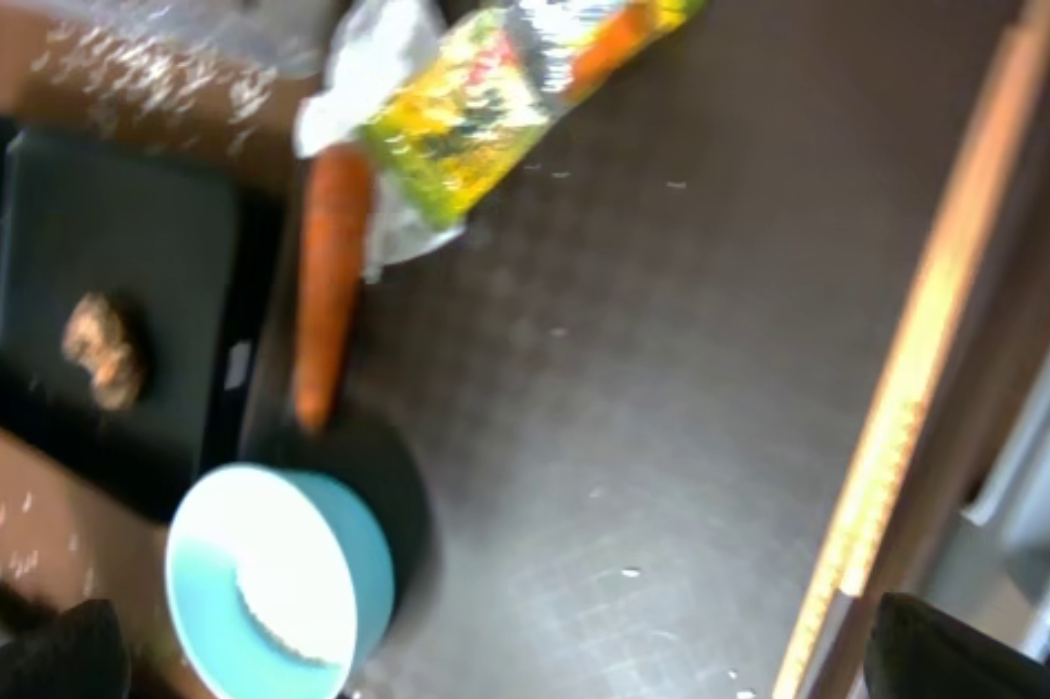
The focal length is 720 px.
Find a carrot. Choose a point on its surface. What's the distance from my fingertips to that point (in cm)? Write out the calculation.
Where the fingertips would meet: at (499, 660), depth ≈ 9.5 cm
Carrot: at (342, 187), depth ≈ 31.7 cm
Forward = object depth - fingertip depth = 31.7 - 9.5 = 22.2 cm
Right of the fingertips ≈ -7.0 cm
Down from the fingertips ≈ -12.7 cm
Total distance = sqrt(forward^2 + right^2 + down^2) = sqrt(22.2^2 + (-7.0)^2 + (-12.7)^2) = 26.5 cm
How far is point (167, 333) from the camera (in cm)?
41.0
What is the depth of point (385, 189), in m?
0.319
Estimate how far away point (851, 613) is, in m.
0.254
